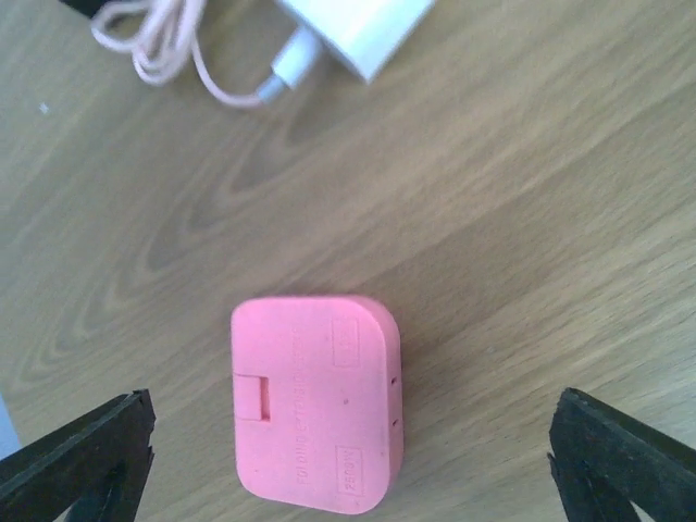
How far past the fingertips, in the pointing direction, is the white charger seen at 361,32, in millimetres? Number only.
62

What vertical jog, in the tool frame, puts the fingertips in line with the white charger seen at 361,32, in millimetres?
80 up

